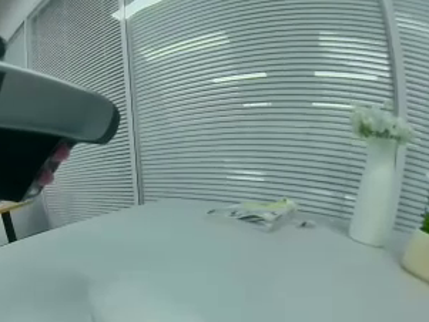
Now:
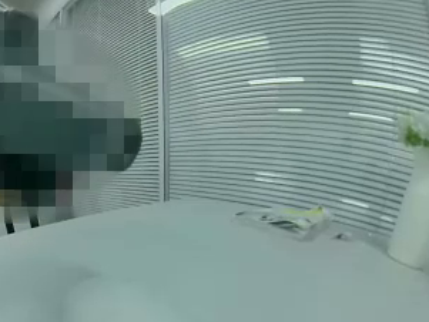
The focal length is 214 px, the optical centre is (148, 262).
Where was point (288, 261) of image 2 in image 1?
[257, 252]
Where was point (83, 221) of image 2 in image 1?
[64, 230]
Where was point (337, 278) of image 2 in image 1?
[301, 264]
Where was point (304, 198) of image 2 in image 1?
[270, 191]
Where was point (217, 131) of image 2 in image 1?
[185, 132]
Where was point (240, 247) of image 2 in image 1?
[213, 243]
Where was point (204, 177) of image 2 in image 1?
[175, 176]
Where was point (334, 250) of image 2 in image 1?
[299, 237]
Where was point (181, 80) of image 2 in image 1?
[147, 83]
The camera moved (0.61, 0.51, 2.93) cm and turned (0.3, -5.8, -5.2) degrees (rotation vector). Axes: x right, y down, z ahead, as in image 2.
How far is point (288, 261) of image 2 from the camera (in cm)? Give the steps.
In image 1: (257, 252)
Lens distortion: too large to triangulate
Depth ≈ 31.2 cm
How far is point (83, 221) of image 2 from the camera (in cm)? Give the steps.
In image 1: (64, 230)
Lens distortion: small
Without the rotation = (64, 230) rotated by (-0.3, 5.8, 5.2) degrees = (91, 226)
Shift in x = 91 - 83 = 8 px, too small to triangulate
Depth ≈ 56.7 cm
